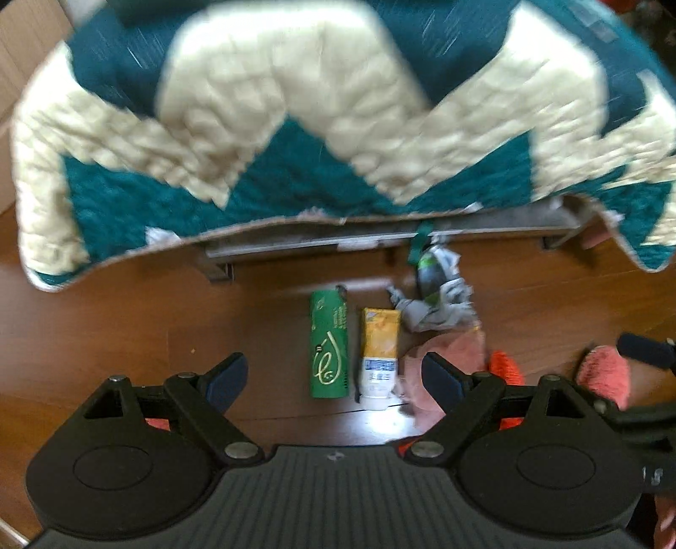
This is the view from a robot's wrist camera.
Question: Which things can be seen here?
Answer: There is a green tube-like item, a yellow and white tube, some crumpled grey and pink material, a quilted cover, a wooden floor and a black gripper.

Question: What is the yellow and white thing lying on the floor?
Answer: A squeeze tube

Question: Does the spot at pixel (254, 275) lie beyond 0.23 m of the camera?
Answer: yes

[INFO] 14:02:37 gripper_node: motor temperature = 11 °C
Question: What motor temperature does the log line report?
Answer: The log line reports a motor temperature of 11 °C.

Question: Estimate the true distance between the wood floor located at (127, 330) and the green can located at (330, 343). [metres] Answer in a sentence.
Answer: Going straight from the wood floor located at (127, 330) to the green can located at (330, 343) covers 0.335 m.

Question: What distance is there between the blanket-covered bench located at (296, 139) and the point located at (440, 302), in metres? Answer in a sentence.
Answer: The straight-line distance between the blanket-covered bench located at (296, 139) and the point located at (440, 302) is 0.275 m.

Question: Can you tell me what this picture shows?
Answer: A black gripper is reaching toward a few small items, including tubes and crumpled material, on a wooden floor beside something draped in a quilted teal and cream cover.

